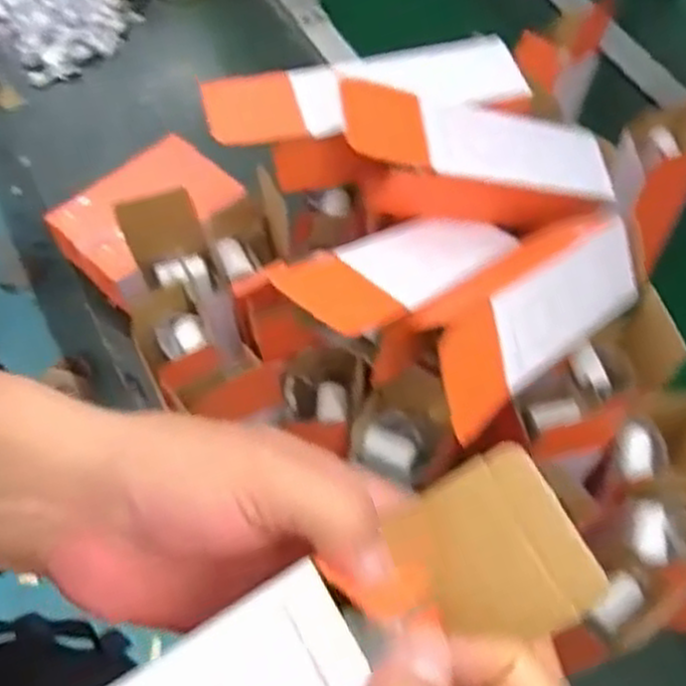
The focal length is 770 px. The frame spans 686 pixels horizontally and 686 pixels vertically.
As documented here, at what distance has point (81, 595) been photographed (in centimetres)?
27.4

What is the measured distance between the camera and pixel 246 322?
0.633m

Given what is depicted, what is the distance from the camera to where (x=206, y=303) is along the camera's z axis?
636mm

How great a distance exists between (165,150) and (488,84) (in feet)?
1.399

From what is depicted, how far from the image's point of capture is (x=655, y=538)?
524mm

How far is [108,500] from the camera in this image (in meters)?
0.258

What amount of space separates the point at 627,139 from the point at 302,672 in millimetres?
643

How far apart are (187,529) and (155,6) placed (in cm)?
106.1

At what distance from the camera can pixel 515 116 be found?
0.587 meters

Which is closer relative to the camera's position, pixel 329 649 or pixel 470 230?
pixel 329 649

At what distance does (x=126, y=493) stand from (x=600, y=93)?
3.327 feet

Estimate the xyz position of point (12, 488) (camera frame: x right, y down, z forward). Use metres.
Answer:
(-0.108, 0.048, 0.263)

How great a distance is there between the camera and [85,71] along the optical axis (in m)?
1.070

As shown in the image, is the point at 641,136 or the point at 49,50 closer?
the point at 641,136

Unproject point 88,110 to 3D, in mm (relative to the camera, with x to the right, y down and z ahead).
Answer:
(-334, -308, 1055)

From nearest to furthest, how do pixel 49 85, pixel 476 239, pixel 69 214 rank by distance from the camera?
pixel 476 239
pixel 69 214
pixel 49 85

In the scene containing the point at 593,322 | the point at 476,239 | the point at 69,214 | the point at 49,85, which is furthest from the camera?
the point at 49,85

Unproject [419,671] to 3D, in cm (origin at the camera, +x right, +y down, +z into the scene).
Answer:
(2.3, 9.7, 22.7)

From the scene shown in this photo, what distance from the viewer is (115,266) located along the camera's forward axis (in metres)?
0.821

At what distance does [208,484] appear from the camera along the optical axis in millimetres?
252

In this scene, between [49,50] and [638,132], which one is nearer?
[638,132]

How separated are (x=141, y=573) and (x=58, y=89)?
0.933m

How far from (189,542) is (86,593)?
0.145 feet
